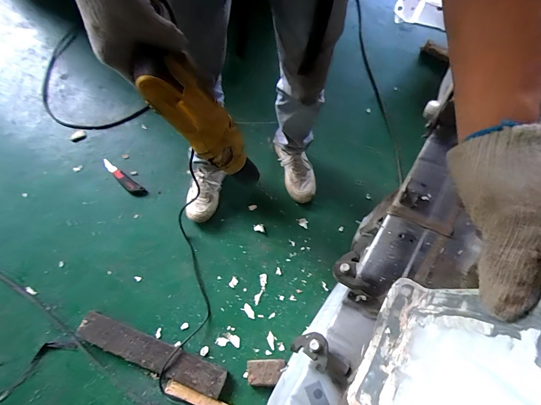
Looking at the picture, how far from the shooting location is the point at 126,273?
3.311ft

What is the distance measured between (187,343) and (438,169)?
2.722ft

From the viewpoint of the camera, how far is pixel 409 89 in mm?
1249

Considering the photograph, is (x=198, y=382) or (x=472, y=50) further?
(x=198, y=382)

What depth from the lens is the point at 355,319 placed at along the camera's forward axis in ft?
1.545

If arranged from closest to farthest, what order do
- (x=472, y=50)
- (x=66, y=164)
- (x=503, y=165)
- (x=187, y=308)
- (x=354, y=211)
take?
(x=503, y=165), (x=472, y=50), (x=187, y=308), (x=354, y=211), (x=66, y=164)

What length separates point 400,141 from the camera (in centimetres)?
117.1

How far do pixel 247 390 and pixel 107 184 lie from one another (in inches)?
33.44

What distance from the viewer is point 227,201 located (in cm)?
106.5

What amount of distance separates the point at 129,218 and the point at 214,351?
1.790 feet

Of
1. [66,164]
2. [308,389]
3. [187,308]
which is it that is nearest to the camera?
[308,389]

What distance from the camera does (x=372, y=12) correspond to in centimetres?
143.2

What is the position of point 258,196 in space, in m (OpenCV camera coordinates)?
(-0.041, -0.022, 1.067)

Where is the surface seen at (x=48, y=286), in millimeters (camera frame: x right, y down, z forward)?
(-754, 288, 1017)

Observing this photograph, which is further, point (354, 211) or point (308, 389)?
point (354, 211)

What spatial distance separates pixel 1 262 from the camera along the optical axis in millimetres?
1081

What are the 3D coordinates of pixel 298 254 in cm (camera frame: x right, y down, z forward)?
(9.4, 17.5, 100.3)

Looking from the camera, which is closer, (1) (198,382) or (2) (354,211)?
(1) (198,382)

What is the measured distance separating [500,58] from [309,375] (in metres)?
0.449

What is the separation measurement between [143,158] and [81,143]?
0.905ft

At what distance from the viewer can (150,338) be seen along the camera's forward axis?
0.911 metres

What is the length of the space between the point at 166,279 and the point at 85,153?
622 millimetres

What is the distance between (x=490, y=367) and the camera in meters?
0.181
